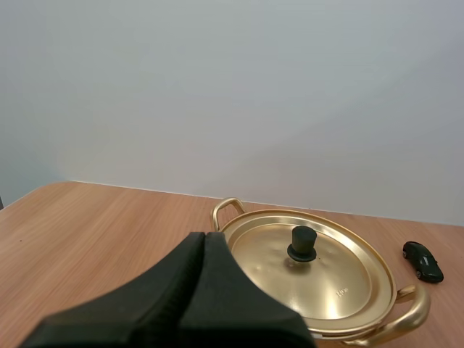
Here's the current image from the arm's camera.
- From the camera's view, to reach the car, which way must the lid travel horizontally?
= right
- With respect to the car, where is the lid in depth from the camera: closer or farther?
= closer
